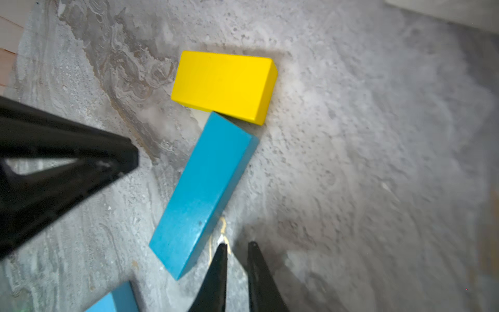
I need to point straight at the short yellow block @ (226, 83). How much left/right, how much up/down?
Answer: 0.8 cm to the left, 7.7 cm up
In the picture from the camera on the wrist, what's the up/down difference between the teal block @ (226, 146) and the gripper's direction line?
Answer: 5.1 cm up
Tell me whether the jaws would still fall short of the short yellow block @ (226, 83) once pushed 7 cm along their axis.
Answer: nope
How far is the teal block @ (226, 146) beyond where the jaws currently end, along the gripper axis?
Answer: approximately 2.0 cm
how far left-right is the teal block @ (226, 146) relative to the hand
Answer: 0.8 cm to the left
